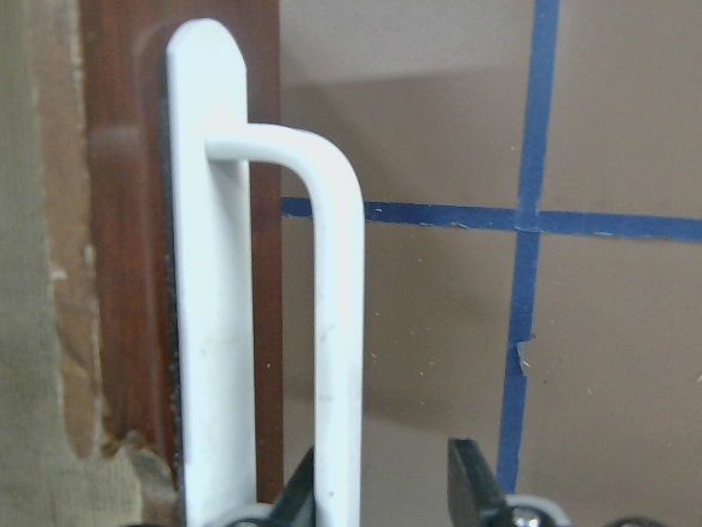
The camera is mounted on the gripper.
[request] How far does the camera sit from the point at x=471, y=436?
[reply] It's about 264 mm away.
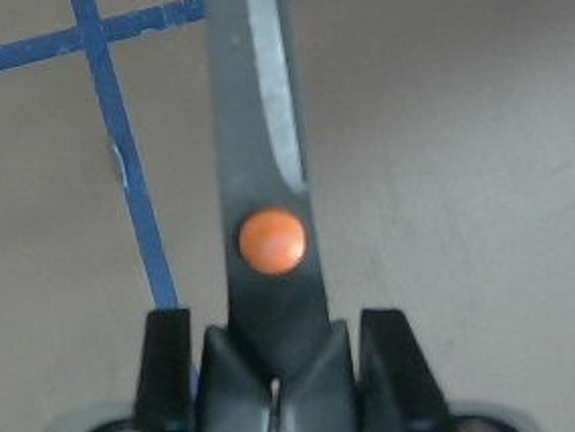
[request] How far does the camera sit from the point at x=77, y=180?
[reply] It's about 381 mm away.
